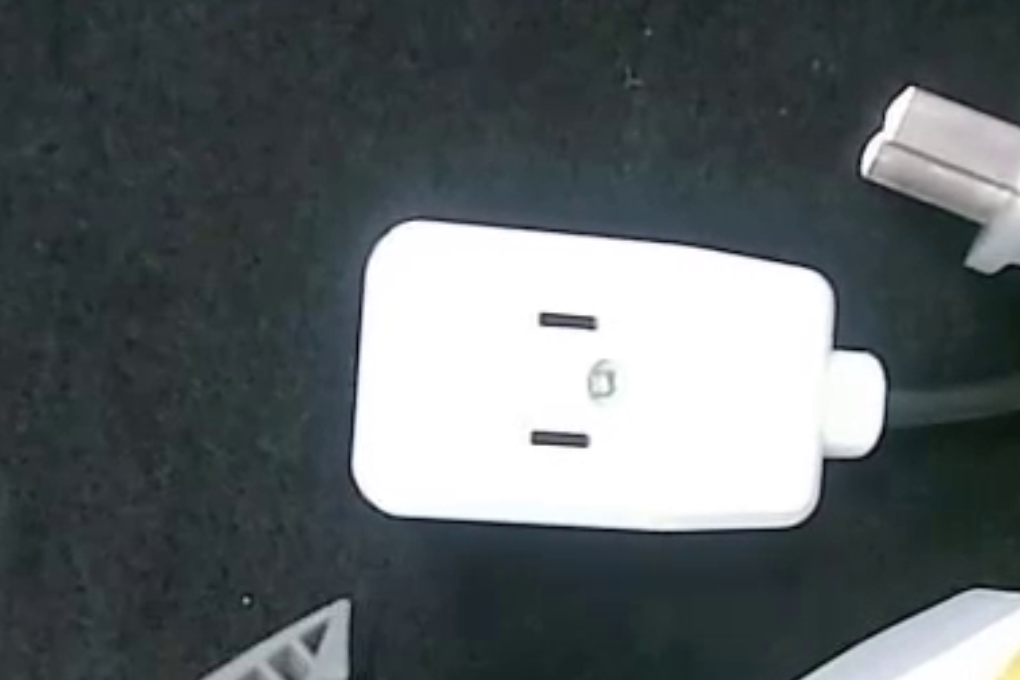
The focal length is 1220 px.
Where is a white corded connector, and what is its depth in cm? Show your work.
Pixel: (554, 379)
Edges: (360, 365), (883, 399)
Apparent size = √((883 − 360)² + (399 − 365)²) = 524 px
Real size ≈ 5.6 cm
Depth = focal length × real size / apparent size = 1220 × 5.6 / 524 = 13.0 cm
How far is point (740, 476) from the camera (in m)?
0.13
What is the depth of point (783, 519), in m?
0.13
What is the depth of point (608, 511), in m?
0.12
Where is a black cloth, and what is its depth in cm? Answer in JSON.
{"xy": [14, 130], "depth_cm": 14.1}
